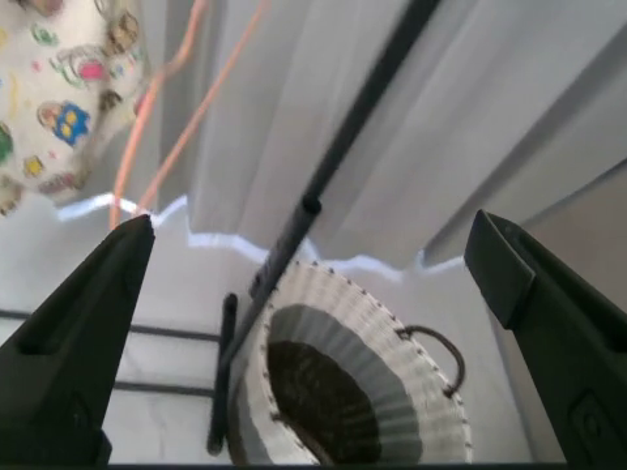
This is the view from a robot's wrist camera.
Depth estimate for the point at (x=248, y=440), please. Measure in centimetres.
The depth is 80.5 centimetres.
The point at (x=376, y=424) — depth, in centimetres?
The point at (x=376, y=424) sits about 99.3 centimetres away.
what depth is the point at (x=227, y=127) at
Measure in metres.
Depth: 1.004 metres.
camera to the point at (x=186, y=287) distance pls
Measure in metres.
That's 1.150 metres.
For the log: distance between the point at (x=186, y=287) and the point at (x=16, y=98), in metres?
It comes to 0.807 metres.
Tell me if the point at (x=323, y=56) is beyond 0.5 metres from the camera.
yes
